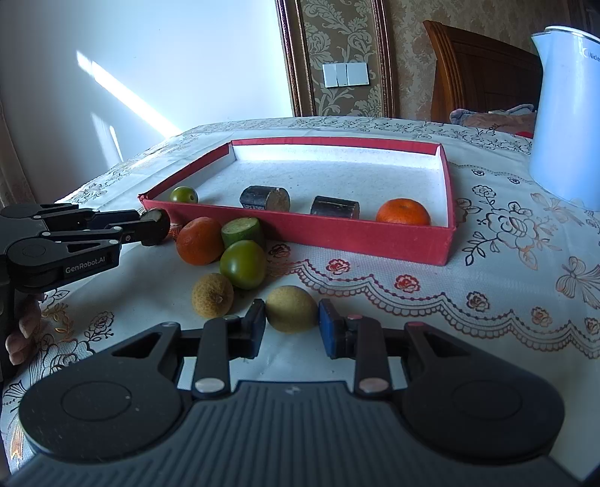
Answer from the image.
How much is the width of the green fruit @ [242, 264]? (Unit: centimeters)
I'd estimate 3.4 cm.

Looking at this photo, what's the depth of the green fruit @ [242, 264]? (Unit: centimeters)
The camera is 18.8 cm from the green fruit @ [242, 264].

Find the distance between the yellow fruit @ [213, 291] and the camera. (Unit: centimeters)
The yellow fruit @ [213, 291] sits about 17.4 cm away.

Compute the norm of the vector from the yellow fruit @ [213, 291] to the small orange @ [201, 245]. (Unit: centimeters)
I'd say 5.5 cm.

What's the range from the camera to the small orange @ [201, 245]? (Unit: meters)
Roughly 0.215 m.

